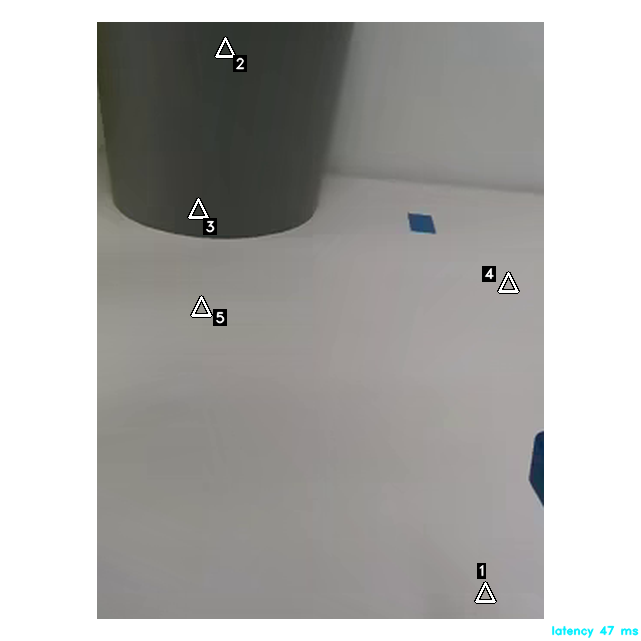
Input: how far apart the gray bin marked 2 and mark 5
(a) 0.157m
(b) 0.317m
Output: a
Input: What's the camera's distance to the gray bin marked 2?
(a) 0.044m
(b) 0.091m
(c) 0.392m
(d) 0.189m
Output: c
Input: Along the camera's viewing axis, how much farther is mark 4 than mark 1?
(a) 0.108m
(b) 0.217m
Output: b
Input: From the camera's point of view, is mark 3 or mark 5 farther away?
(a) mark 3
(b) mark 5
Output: a
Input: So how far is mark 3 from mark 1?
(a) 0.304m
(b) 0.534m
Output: a
